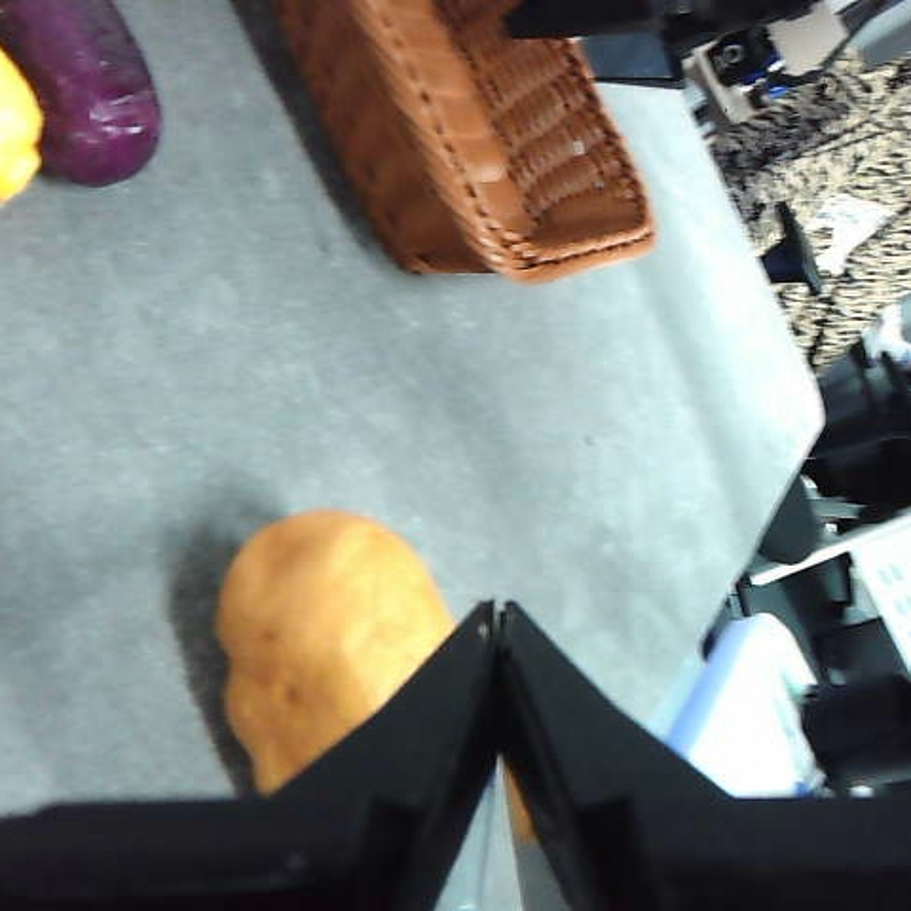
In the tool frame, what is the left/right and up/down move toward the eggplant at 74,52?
The sideways and vertical offset from the gripper's axis to the eggplant at 74,52 is 4.4 inches to the left and 3.6 inches up.
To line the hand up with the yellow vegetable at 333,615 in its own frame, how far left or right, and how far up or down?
The sideways and vertical offset from the gripper's axis to the yellow vegetable at 333,615 is 1.6 inches to the left and 1.5 inches down.
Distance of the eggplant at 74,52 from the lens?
8.9 inches or so.
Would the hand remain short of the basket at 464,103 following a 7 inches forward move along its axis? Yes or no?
yes
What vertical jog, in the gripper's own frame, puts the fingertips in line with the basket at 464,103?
About 3.4 inches up.
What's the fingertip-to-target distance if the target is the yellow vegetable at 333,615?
About 3.4 inches.
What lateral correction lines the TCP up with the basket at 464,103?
For the basket at 464,103: 0.7 inches to the left.
